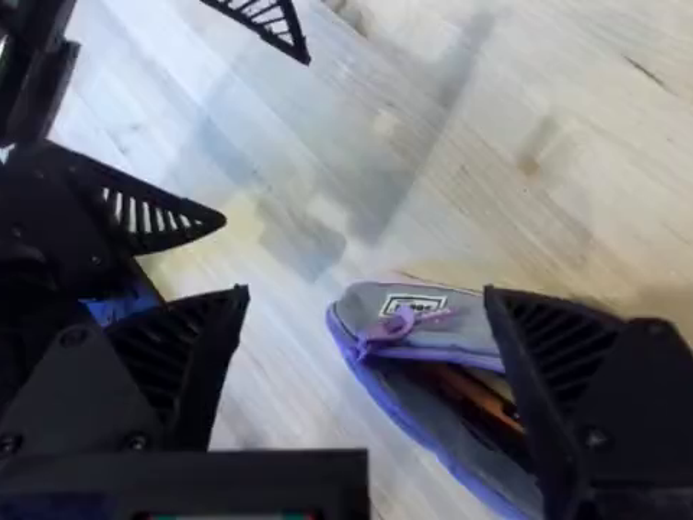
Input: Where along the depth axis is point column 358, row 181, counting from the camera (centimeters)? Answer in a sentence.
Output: The camera sees point column 358, row 181 at a depth of 40 cm.
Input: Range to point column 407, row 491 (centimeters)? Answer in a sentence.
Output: From the viewpoint of this photo, point column 407, row 491 is 37 cm away.
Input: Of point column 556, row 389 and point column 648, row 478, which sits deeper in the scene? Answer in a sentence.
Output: For point column 556, row 389 versus point column 648, row 478, the deeper object is point column 556, row 389.
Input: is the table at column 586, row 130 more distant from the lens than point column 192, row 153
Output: no
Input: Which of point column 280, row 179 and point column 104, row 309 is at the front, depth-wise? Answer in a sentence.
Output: From the camera's viewpoint, the closer of point column 280, row 179 and point column 104, row 309 is point column 280, row 179.
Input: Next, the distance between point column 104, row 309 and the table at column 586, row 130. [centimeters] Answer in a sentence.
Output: The direct distance between point column 104, row 309 and the table at column 586, row 130 works out to 44 cm.
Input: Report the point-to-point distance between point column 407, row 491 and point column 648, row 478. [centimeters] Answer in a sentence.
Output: Point column 648, row 478 lies at a distance from point column 407, row 491 of about 30 cm.
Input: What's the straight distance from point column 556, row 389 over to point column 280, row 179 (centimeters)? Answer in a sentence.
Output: The distance of point column 556, row 389 from point column 280, row 179 is about 34 cm.
